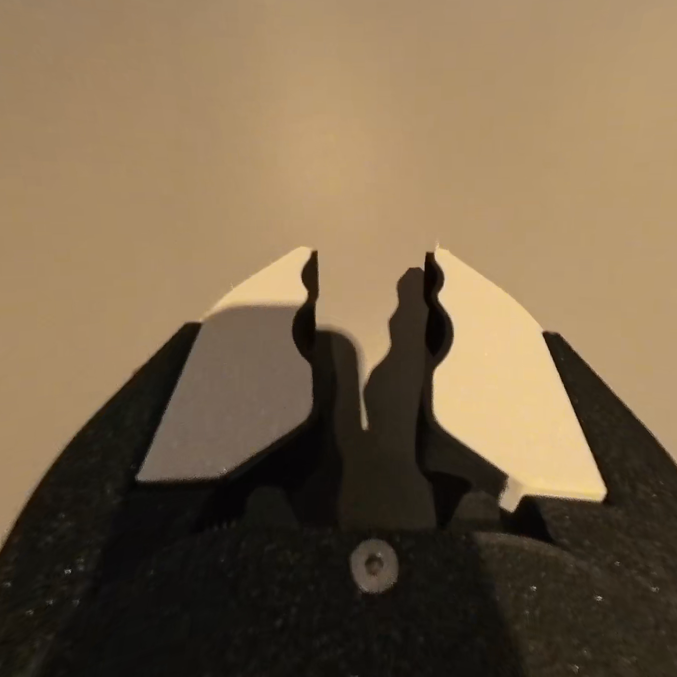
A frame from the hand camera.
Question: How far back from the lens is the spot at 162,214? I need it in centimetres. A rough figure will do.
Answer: 18 cm

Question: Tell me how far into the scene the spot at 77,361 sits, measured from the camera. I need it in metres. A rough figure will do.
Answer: 0.16 m

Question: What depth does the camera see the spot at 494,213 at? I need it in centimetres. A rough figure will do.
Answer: 17 cm

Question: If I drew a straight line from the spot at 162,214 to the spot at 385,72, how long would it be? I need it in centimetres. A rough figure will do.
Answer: 13 cm

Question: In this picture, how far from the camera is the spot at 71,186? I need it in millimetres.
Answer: 180 mm

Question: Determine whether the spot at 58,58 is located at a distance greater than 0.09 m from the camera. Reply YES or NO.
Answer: YES

